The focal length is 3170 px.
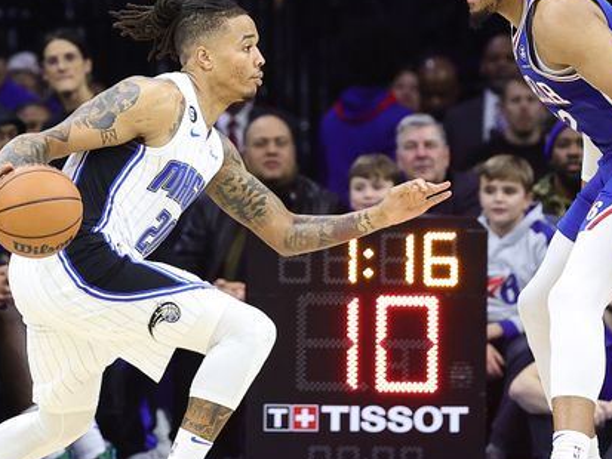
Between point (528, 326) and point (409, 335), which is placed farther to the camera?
point (409, 335)

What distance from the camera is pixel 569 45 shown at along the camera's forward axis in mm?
10435

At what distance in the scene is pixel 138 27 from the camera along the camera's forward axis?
11.2 metres

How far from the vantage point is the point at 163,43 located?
36.6 feet

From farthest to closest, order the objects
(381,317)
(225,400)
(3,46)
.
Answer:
1. (3,46)
2. (381,317)
3. (225,400)

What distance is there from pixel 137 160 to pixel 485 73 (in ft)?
32.4

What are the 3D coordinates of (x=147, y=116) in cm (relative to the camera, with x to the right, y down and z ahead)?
(-51, -37, 1028)

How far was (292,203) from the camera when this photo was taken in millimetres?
16471

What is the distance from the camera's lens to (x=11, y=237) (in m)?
9.54

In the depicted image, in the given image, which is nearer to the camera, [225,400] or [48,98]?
[225,400]

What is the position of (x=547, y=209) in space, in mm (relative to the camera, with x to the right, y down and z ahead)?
(1271, -105, 16696)

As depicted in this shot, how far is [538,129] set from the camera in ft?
59.6

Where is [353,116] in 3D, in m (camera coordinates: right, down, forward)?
(0.29, -0.68, 19.07)

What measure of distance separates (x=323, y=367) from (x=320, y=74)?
290 inches

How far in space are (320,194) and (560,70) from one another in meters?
5.91

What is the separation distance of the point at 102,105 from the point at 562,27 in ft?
5.05

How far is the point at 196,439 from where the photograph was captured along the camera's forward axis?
33.5ft

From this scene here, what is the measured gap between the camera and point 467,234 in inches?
560

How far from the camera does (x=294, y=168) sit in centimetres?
1675

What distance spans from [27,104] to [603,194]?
7656 millimetres

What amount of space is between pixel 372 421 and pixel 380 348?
0.33 meters

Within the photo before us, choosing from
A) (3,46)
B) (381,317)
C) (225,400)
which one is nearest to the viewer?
(225,400)

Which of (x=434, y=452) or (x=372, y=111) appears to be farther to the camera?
(x=372, y=111)
